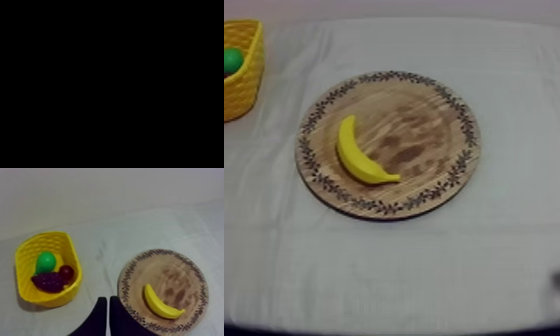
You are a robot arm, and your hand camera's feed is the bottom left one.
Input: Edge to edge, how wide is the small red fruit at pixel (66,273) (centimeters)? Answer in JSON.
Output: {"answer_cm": 4.4}
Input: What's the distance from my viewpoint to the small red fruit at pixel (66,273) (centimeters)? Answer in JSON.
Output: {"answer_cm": 52.8}
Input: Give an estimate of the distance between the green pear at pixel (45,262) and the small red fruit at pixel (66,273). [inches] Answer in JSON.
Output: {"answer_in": 3.4}
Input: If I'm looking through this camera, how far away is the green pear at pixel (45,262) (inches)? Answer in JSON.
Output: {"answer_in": 21.7}
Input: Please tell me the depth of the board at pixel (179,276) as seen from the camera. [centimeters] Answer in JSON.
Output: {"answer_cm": 55.7}
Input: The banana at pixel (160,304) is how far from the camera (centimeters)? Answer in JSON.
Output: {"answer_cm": 48.6}
